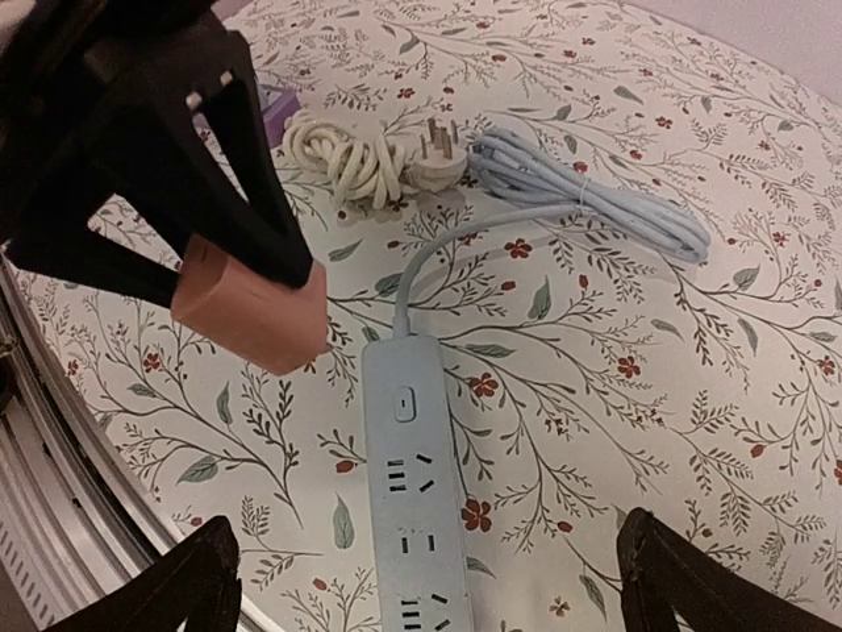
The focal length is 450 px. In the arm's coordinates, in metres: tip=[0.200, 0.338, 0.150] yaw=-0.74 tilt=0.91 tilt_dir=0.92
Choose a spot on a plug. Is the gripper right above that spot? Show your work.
Plug: at (437, 170)
Where the gripper would land: (456, 534)
Gap right in the image: about 0.000 m
Gap up in the image: about 0.209 m
Image right, in the arm's axes = (cos(yaw), sin(yaw)) = (cos(-0.74), sin(-0.74)) = (0.738, -0.674)
Image up, in the arm's axes = (-sin(yaw), cos(yaw)) = (0.674, 0.738)
Move = gap right * image right + gap up * image up = 0.000 * (0.738, -0.674) + 0.209 * (0.674, 0.738) = (0.141, 0.154) m
Goal = tip + move = (0.200, 0.338) + (0.141, 0.154) = (0.341, 0.492) m
Length of the move = sqrt(0.141^2 + 0.154^2) = 0.209 m
Lined up (within 0.02 m)? 0.209 >= 0.02, so no
